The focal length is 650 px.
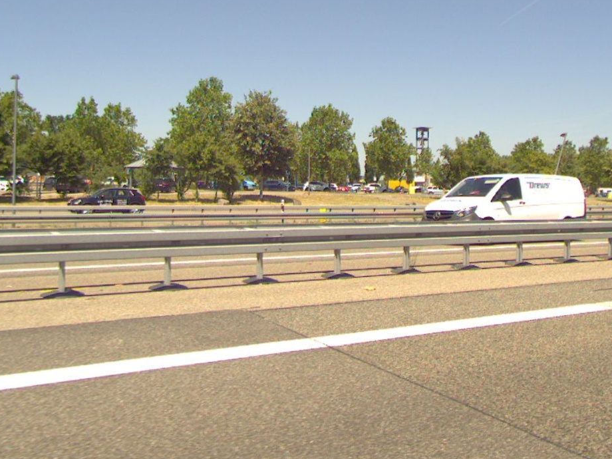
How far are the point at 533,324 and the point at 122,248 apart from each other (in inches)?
183

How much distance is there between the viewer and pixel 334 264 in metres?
9.94

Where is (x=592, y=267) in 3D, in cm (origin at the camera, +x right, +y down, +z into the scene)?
(465, 58, 1091)

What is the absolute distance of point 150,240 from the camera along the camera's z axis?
802cm

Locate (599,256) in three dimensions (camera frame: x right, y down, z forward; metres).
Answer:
(5.63, 0.47, 12.85)

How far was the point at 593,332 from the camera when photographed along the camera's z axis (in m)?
6.40

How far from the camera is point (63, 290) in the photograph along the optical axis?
7.65 m

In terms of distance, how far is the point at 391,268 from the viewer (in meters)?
10.4

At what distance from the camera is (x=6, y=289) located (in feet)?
24.8

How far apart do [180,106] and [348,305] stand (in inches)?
2598

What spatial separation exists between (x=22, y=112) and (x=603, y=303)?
192 ft

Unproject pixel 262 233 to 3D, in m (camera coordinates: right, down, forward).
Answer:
(-0.59, 0.05, 8.81)

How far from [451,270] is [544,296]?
2.25 m

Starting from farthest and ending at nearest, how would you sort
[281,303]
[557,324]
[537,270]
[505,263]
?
[505,263]
[537,270]
[281,303]
[557,324]

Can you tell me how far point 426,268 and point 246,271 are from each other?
2882 millimetres

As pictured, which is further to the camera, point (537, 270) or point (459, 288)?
point (537, 270)

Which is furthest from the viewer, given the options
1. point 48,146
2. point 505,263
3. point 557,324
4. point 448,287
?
point 48,146

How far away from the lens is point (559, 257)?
1236cm

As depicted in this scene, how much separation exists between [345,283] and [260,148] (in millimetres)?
40392

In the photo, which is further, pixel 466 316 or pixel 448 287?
pixel 448 287

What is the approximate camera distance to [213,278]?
8.87 meters

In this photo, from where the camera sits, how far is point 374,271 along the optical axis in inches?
390
